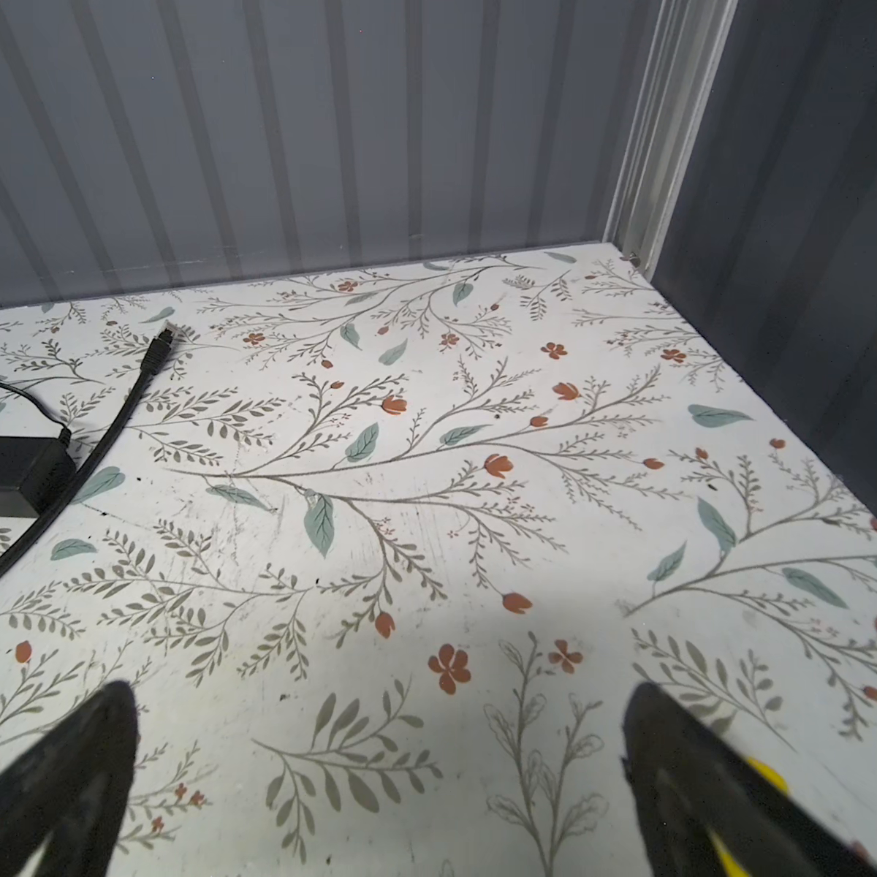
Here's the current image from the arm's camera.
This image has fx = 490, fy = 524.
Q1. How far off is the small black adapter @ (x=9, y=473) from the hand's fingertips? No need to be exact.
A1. Around 24 cm

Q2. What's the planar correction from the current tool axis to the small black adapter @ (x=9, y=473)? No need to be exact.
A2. Left by 19 cm; down by 4 cm

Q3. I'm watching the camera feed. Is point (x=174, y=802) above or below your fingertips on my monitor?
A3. Below

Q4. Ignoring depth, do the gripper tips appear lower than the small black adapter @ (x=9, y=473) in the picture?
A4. Yes

